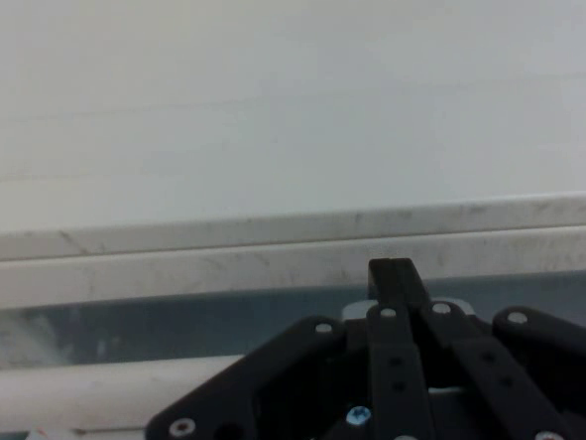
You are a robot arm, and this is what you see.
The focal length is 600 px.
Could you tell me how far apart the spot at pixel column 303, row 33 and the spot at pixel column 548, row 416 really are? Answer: 18 centimetres
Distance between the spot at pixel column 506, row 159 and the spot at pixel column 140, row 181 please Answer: 12 centimetres
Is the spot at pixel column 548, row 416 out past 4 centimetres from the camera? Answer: yes
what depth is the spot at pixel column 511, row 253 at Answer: 19 centimetres
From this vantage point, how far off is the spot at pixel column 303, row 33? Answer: 24 centimetres
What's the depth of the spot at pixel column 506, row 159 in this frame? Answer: 19 centimetres
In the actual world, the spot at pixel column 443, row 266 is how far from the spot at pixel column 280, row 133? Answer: 7 centimetres
